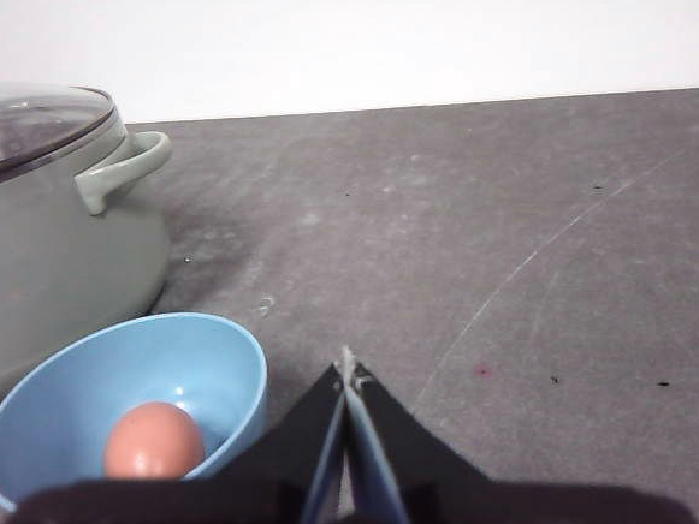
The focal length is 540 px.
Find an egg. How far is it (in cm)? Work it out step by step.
Pixel: (154, 441)
Endpoints: (108, 439), (201, 439)
Apparent size = 201 - 108 = 93 px
True size ≈ 4.1 cm
Depth = focal length · true size / apparent size = 540 · 4.1 / 93 = 23.8 cm
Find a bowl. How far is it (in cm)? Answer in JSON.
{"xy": [197, 362], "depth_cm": 29.1}
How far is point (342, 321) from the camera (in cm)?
35.8
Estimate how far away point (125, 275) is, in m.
0.339
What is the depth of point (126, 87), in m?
0.832
